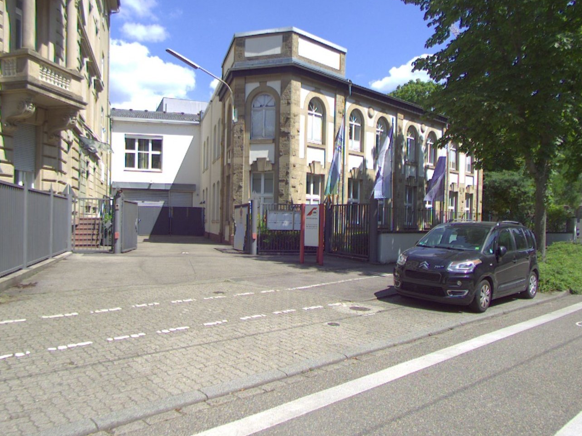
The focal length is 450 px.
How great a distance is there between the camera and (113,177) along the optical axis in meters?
34.0

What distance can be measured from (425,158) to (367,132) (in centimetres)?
607

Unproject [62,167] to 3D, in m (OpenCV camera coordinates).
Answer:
(-7.75, -1.67, 14.71)

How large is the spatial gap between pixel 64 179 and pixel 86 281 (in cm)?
772

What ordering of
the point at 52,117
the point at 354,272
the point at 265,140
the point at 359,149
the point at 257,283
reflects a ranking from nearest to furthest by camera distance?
1. the point at 257,283
2. the point at 354,272
3. the point at 52,117
4. the point at 265,140
5. the point at 359,149

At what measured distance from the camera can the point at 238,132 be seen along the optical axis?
20725 millimetres

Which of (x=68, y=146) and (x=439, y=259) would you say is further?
(x=68, y=146)

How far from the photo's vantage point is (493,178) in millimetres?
38445

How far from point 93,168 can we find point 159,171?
990cm

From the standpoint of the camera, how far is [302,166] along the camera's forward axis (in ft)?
68.5

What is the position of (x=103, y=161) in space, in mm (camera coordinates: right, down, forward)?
(-12839, -3744, 29924)

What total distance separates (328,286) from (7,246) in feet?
21.7

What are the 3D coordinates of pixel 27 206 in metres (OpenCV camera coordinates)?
(-5.93, -0.25, 9.67)

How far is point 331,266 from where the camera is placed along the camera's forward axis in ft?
42.9

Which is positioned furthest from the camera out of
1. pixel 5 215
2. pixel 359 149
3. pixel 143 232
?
pixel 143 232

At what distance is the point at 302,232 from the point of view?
1380cm

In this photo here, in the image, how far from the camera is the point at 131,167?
34.7 metres

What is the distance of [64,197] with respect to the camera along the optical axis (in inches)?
542

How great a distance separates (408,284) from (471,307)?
1170 millimetres

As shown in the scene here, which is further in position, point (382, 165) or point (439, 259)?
point (382, 165)

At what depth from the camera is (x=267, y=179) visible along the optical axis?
21.3m

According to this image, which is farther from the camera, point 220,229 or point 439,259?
point 220,229

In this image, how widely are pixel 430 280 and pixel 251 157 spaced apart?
44.1ft
